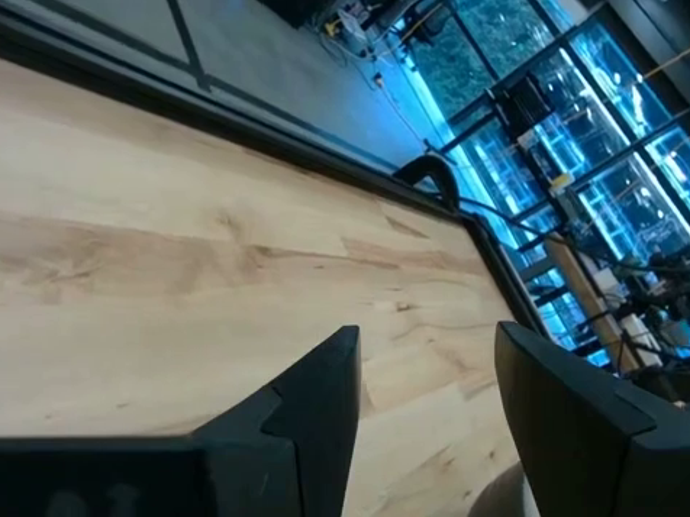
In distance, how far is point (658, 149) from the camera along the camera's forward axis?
11.281 ft

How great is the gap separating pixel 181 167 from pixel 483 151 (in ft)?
12.94

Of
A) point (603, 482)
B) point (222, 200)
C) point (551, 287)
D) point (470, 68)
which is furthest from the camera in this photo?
point (470, 68)

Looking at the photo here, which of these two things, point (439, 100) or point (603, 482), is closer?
point (603, 482)

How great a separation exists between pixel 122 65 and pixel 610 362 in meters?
1.90

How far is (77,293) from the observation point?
0.707ft

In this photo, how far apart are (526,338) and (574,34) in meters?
4.51

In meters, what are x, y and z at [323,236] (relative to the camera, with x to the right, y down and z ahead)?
(-0.017, -0.019, 0.407)

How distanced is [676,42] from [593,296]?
9.625ft

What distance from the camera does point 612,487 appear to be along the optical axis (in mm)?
58

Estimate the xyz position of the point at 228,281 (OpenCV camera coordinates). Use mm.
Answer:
(-70, 14, 290)

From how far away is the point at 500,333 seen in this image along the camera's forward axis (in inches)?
3.92

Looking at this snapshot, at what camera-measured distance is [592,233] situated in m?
3.57

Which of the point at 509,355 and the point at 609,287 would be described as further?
the point at 609,287

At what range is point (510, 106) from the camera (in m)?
3.81

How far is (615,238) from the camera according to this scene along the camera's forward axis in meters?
3.51

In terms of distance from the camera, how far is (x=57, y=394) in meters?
0.19

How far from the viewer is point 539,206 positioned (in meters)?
3.69

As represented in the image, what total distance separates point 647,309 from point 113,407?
233.7 cm

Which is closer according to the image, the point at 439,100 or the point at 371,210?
the point at 371,210

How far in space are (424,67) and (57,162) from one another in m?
4.50

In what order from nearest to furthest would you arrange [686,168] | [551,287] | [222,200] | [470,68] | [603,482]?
[603,482] → [222,200] → [551,287] → [686,168] → [470,68]

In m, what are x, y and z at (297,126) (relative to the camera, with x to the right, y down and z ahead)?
(-0.245, -0.701, 2.525)
